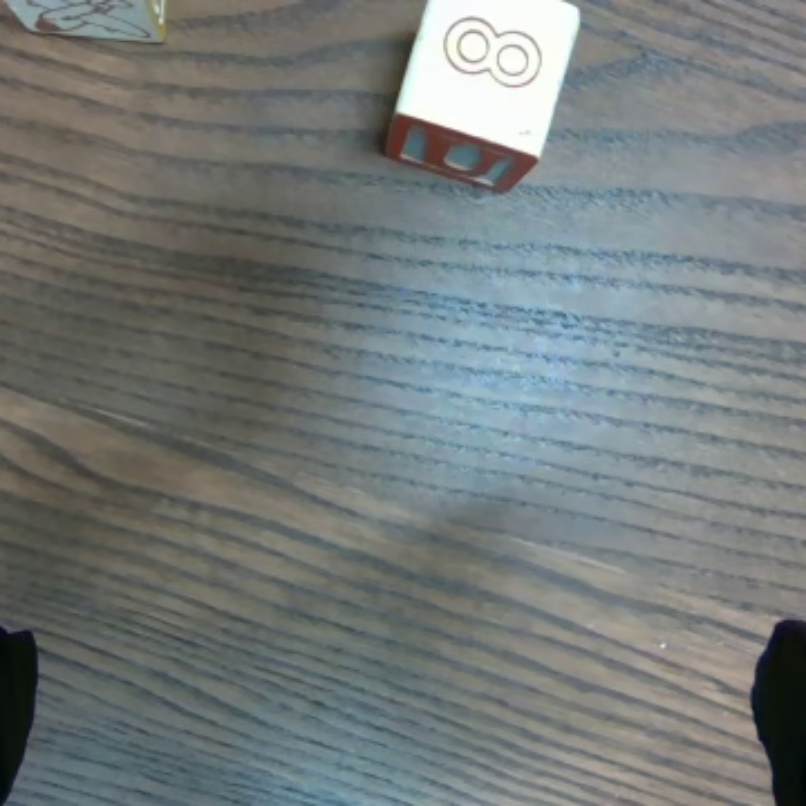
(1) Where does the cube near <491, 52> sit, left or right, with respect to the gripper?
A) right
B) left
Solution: A
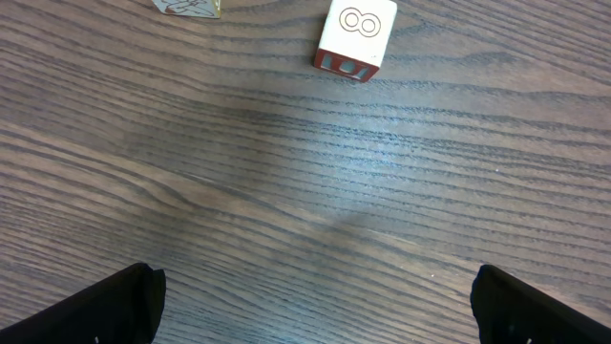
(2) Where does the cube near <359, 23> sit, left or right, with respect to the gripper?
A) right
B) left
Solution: A
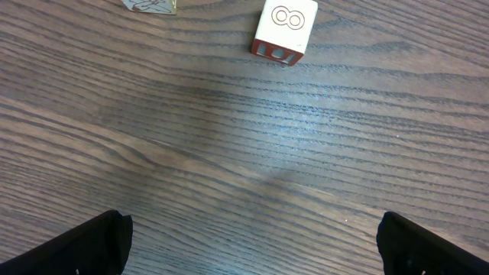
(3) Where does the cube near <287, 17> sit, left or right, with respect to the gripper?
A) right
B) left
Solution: A
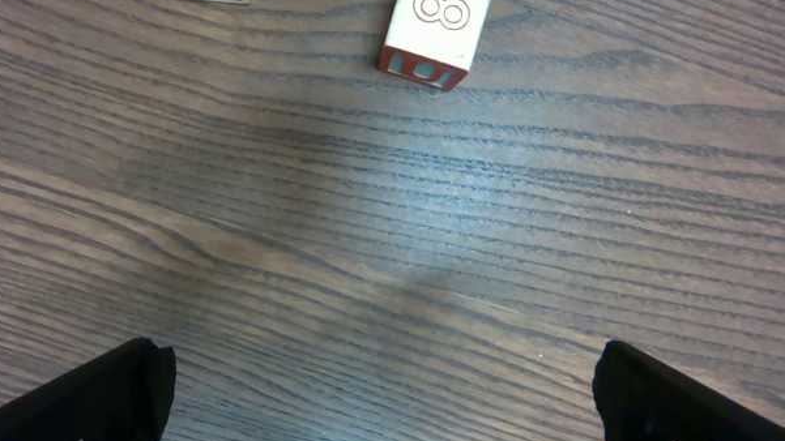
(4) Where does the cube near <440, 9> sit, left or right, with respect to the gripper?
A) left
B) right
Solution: B
